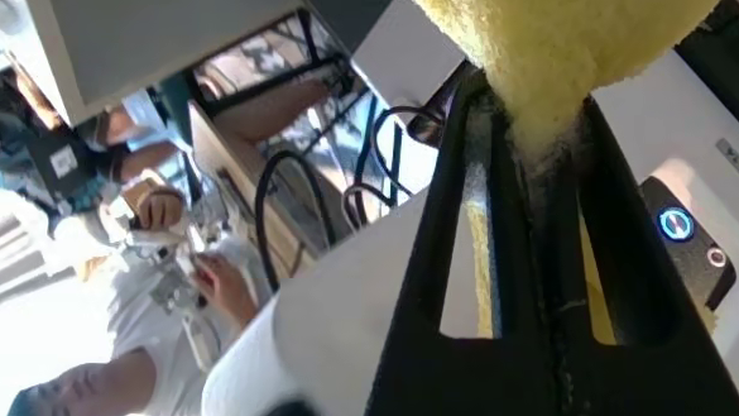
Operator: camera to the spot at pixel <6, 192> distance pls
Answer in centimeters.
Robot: The depth is 413.7 centimeters.
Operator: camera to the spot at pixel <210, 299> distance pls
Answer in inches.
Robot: Looks like 80.4 inches.
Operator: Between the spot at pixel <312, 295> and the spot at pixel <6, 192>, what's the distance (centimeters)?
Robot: Around 429.8 centimeters, point to point.
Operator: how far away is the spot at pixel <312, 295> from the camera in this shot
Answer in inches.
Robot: About 8.1 inches from the camera.
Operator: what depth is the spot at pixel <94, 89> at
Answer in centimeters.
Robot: I'd say 165.6 centimeters.
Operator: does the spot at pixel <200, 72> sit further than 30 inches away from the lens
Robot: yes
